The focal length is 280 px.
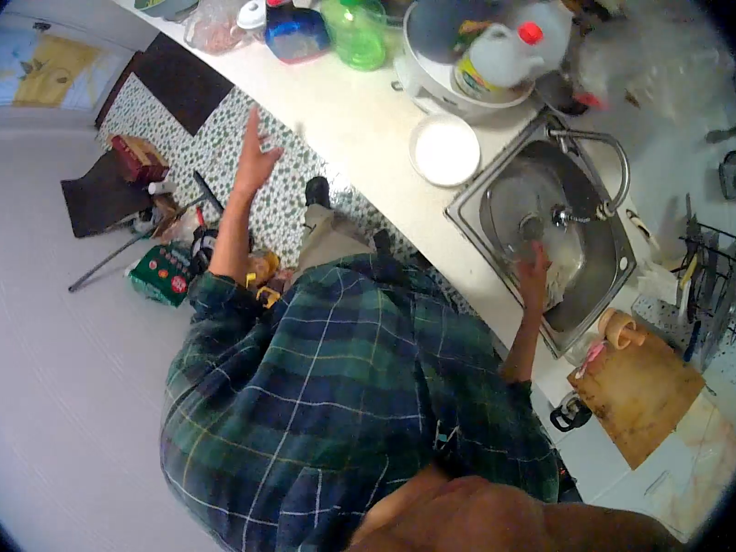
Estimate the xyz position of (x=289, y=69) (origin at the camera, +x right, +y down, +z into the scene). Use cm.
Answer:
(-16.9, -45.9, 49.2)

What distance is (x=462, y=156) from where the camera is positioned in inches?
18.98

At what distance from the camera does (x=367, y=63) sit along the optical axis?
0.467 m

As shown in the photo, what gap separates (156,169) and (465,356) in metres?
1.585

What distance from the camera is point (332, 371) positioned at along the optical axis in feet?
0.730

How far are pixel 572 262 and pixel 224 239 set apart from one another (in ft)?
3.139

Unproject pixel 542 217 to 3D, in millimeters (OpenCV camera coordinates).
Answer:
(537, -175, 736)

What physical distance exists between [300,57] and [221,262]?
477mm

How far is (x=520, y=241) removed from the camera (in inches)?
30.38

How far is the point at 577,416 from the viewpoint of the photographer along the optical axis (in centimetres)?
63.1

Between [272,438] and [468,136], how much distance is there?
0.548 metres

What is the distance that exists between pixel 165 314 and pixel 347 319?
892 mm

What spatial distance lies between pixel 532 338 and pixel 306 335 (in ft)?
1.421

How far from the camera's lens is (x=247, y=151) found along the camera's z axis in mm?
377

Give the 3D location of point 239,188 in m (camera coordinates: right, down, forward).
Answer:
(-0.189, -0.129, 0.375)

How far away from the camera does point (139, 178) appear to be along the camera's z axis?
982mm

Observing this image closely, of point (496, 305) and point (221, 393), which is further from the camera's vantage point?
point (496, 305)

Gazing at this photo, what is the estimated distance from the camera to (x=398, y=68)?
43.1 cm

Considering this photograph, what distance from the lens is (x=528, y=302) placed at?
1.605 ft
